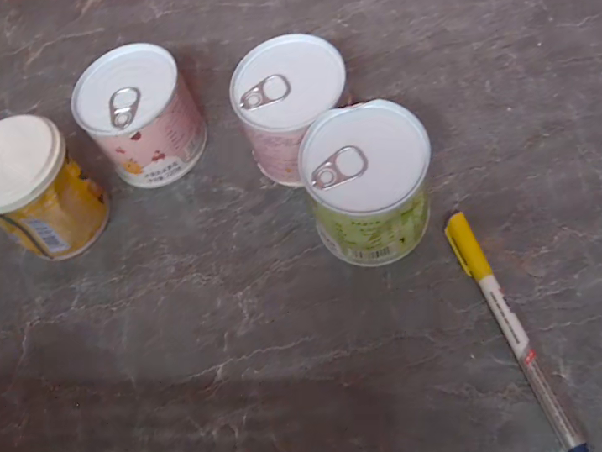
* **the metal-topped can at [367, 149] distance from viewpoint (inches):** 12.8
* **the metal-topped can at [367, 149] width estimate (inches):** 2.6
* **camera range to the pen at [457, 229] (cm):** 34.8
